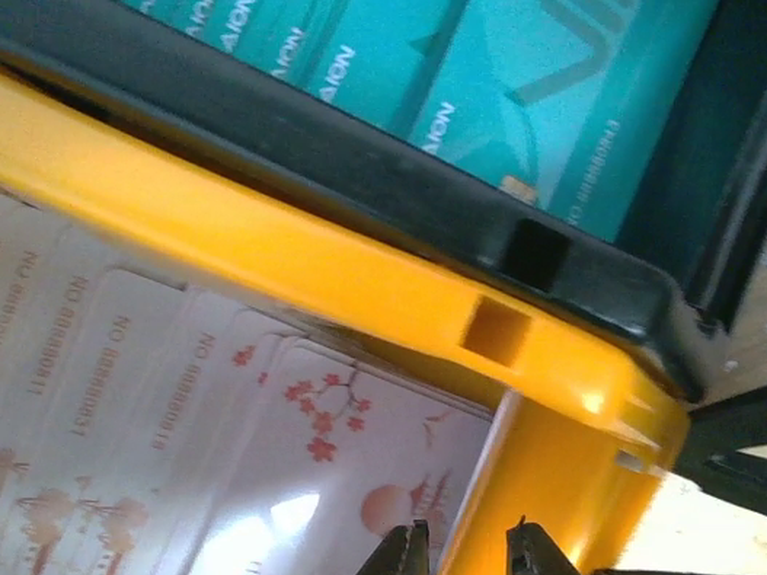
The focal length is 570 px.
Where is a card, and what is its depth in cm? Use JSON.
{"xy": [134, 312], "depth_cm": 11.6}
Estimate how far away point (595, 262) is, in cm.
6.4
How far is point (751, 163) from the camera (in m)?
0.103
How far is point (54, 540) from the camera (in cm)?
11.6
